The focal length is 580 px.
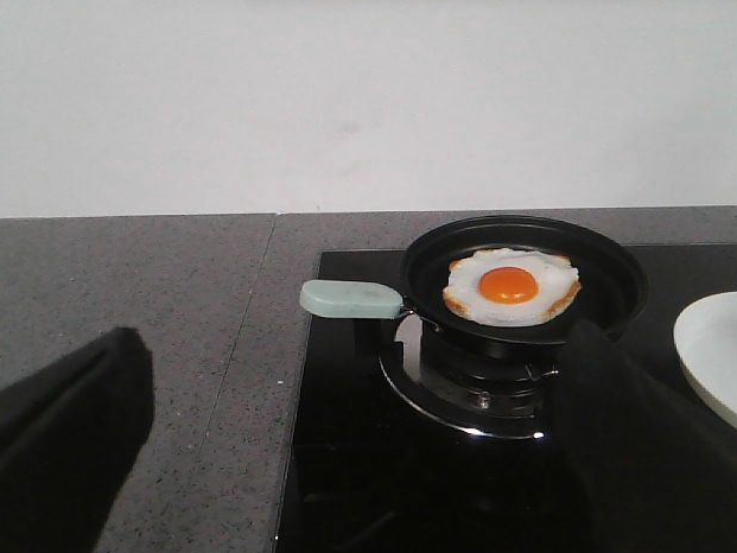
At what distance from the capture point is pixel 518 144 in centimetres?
65.0

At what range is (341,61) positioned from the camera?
0.601 m

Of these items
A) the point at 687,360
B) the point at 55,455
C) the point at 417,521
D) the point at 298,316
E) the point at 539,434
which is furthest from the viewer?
the point at 298,316

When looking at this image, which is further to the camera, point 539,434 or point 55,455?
point 539,434

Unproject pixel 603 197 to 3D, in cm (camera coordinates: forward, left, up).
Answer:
(68.7, -27.8, 9.4)

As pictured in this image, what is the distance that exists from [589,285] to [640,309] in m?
0.077

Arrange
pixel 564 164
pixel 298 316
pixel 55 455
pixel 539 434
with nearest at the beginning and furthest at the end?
pixel 55 455
pixel 539 434
pixel 298 316
pixel 564 164

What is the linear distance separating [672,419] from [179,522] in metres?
0.335

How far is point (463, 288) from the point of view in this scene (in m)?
0.415

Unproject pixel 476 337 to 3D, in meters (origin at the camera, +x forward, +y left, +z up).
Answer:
(0.345, -0.064, -0.036)

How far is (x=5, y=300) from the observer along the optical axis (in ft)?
1.812

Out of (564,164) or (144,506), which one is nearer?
(144,506)

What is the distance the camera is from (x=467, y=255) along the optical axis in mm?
463

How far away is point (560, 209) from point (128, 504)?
54.4 centimetres

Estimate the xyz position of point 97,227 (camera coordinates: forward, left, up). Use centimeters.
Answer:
(67.9, 31.3, 5.7)

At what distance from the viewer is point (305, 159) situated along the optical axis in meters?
0.663

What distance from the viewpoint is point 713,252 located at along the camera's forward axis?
0.590 meters

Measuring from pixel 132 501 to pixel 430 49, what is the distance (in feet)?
1.585

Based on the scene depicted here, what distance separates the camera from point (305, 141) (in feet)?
2.137

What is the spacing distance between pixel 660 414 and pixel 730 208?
72.6 centimetres

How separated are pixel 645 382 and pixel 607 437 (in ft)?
0.037

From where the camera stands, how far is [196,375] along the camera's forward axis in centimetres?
45.7

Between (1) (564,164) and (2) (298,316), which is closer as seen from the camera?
(2) (298,316)
